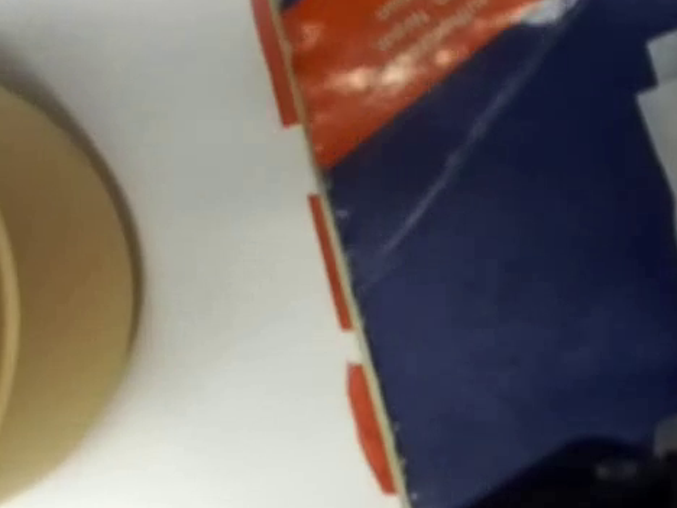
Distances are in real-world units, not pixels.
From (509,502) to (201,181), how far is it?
13.2cm

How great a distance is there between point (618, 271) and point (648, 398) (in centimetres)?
2.2

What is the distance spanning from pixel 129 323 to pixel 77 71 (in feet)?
0.17

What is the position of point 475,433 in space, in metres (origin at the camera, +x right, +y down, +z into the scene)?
(0.023, 0.031, 0.180)

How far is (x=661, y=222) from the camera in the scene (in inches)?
6.58

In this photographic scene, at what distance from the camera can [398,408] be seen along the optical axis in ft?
0.60

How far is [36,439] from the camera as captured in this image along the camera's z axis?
20.4 cm

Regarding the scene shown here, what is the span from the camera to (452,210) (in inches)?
6.91

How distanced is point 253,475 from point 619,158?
4.39 inches

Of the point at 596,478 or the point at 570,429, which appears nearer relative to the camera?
the point at 596,478

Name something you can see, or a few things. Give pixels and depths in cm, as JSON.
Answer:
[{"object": "blue book", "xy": [537, 300], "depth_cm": 17.4}]

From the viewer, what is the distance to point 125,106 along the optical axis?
230mm

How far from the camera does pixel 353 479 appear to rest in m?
0.23

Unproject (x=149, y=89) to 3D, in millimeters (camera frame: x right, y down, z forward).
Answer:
(-36, -33, 228)

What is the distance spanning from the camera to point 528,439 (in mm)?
177

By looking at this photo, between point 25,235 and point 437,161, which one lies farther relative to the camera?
point 25,235

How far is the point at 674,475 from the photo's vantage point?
122 millimetres
